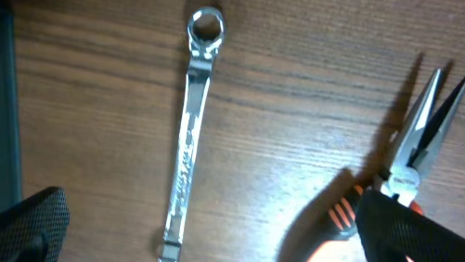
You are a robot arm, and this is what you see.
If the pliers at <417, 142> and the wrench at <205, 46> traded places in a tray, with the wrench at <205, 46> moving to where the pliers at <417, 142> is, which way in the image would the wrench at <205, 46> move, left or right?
right

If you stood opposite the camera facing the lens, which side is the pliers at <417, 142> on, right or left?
left

